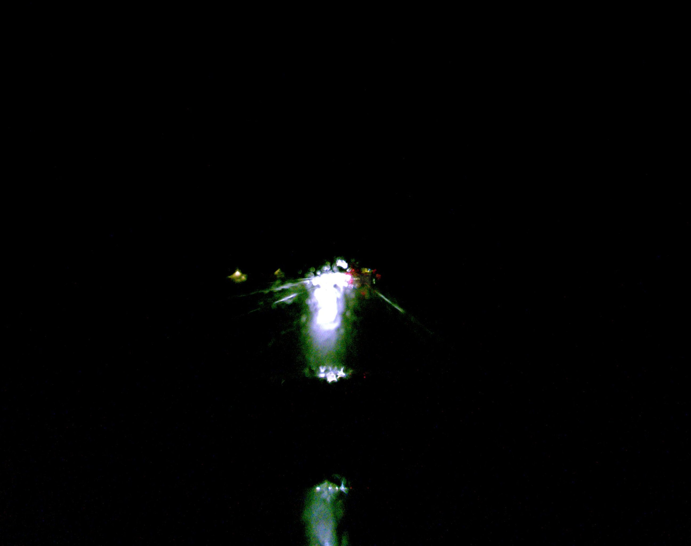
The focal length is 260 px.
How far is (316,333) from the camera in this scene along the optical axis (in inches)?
268

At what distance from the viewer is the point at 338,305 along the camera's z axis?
11621 mm

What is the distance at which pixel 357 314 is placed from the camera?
344 inches

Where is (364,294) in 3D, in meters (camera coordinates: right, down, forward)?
(1.44, 2.32, 26.59)

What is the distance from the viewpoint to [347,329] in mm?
6946

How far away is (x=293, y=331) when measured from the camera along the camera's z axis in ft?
21.7

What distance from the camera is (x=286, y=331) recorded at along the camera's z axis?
6.84 metres

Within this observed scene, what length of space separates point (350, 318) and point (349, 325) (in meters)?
1.05

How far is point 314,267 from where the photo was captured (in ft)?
255

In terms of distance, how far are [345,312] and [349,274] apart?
1684 centimetres

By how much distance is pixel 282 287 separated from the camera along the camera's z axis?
27562mm

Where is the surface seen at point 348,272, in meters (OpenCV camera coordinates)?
(-0.19, 0.10, 26.59)

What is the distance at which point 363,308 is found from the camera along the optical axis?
1061cm

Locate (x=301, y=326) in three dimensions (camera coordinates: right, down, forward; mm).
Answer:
(-1360, 1510, 7180)
